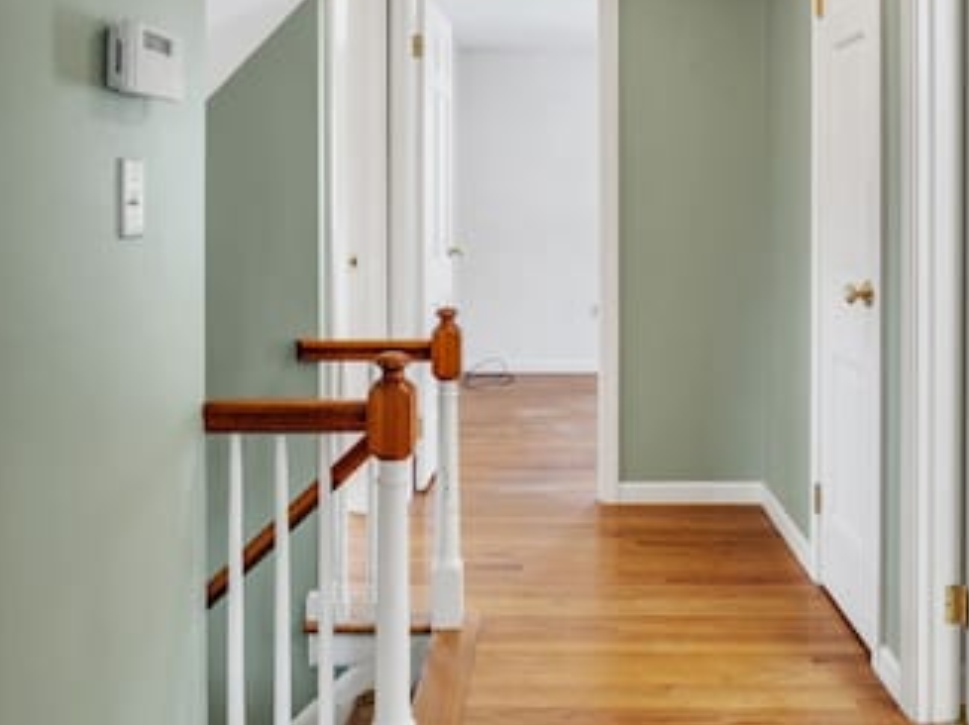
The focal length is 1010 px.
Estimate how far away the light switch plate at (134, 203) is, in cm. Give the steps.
Endpoints: (131, 158), (132, 238)
Real span ~ 12.6 cm
Span in pixels = sqrt((132 - 131)**2 + (238 - 158)**2) = 80 px
Depth = focal length * real span / span in pixels = 1010 * 12.6 / 80 = 159.1 cm
